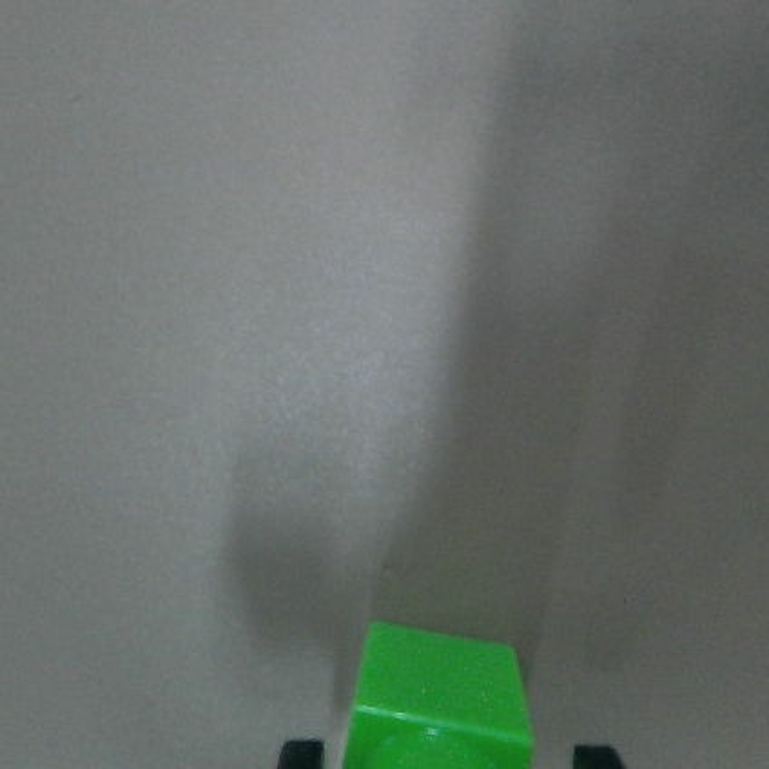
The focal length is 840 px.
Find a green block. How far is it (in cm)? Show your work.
Position in the image: (441, 697)
Edge pixels: (356, 695), (525, 695)
Apparent size = 525 − 356 = 169 px
True size ≈ 3.2 cm
Distance from the camera = focal length × true size / apparent size = 840 × 3.2 / 169 = 15.9 cm
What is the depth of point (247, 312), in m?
0.178
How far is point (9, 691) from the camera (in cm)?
18.5
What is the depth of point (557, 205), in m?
0.173
